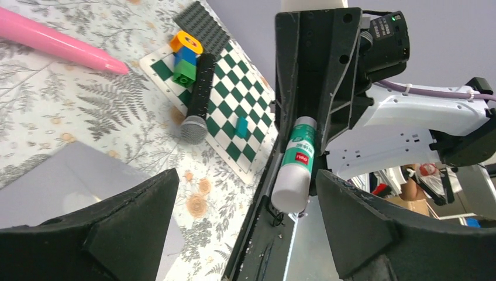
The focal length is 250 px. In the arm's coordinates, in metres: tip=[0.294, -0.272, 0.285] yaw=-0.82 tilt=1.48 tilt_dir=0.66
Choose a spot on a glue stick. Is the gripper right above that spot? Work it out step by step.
Glue stick: pixel (292, 185)
Going straight down, the gripper lands at: (92, 240)
Error right in the picture ≈ 0.013 m
Error up in the picture ≈ -0.009 m (as if seen from straight overhead; perspective puts the point's pixel above the landing spot)
Picture right, in the arm's axes = (cos(yaw), sin(yaw)) = (cos(-0.82), sin(-0.82)) = (0.682, -0.731)
Picture up, in the arm's axes = (-sin(yaw), cos(yaw)) = (0.731, 0.682)
Move = error right × picture right + error up × picture up = 0.013 × (0.682, -0.731) + (-0.009) × (0.731, 0.682) = (0.002, -0.016) m
New position = tip + move = (0.294, -0.272) + (0.002, -0.016) = (0.296, -0.288) m
Length of the move = √(0.002² + (-0.016)²) = 0.016 m
Lined up (within 0.02 m)? 0.016 < 0.02, so yes
